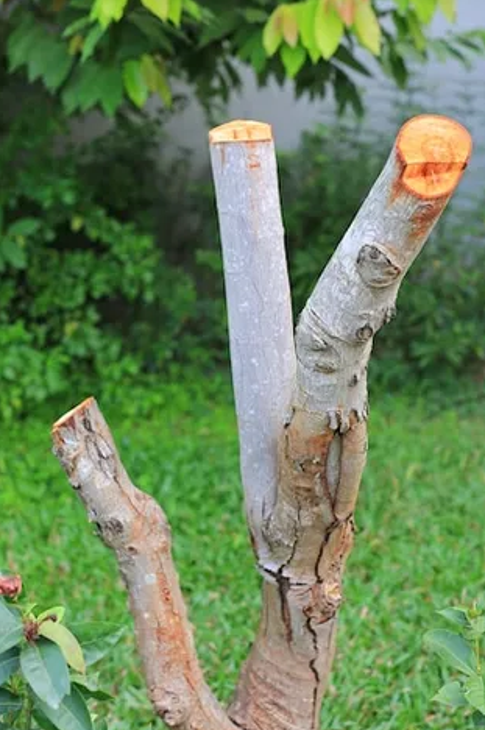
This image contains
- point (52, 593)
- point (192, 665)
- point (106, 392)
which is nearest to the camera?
point (192, 665)

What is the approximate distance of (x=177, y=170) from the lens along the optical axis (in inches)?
219

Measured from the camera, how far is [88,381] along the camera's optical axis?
15.6 ft

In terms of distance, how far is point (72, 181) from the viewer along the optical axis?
4.32m

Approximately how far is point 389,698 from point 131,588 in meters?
1.19

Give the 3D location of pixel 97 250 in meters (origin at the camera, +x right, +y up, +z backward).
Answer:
(-0.71, 0.56, -5.14)

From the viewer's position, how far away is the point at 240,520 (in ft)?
11.7

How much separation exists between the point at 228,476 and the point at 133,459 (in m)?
0.41

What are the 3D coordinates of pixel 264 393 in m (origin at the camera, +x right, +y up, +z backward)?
(0.03, -0.04, -1.55)

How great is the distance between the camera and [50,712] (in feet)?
4.47

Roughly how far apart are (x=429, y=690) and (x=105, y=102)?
1.96 m

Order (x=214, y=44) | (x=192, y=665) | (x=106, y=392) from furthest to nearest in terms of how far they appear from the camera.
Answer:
(x=106, y=392) → (x=214, y=44) → (x=192, y=665)

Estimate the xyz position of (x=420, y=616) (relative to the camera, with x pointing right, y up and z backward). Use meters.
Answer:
(0.49, -0.70, -2.92)

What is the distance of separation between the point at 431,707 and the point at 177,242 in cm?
363

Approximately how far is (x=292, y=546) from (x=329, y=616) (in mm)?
163

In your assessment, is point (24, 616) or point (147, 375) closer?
point (24, 616)

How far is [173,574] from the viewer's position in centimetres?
165

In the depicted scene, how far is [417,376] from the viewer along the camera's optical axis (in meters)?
5.15

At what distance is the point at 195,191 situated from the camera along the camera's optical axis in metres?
5.48

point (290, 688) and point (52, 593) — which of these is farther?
point (52, 593)

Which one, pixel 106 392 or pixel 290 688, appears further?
pixel 106 392

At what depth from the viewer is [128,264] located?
449cm

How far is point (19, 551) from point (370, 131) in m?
3.10
